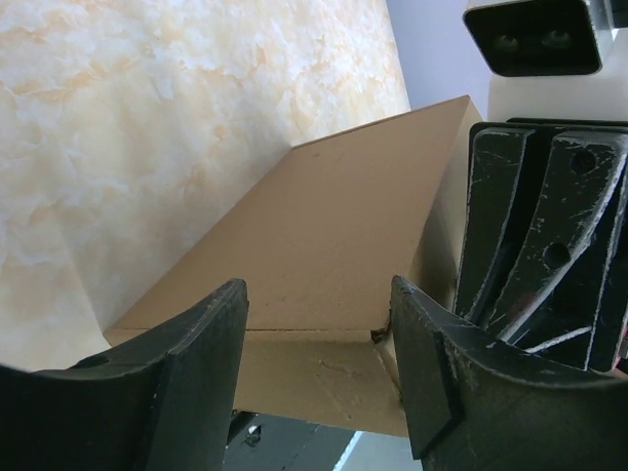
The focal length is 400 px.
Locate the box and estimate the distance from the camera (centimetres). (328,225), 23 centimetres
Work out which of the spot at pixel (464,432) and the spot at pixel (245,254) is closer to the camera. the spot at pixel (464,432)
What's the z-distance of the spot at pixel (332,97) from the camera? Round it. 51 centimetres
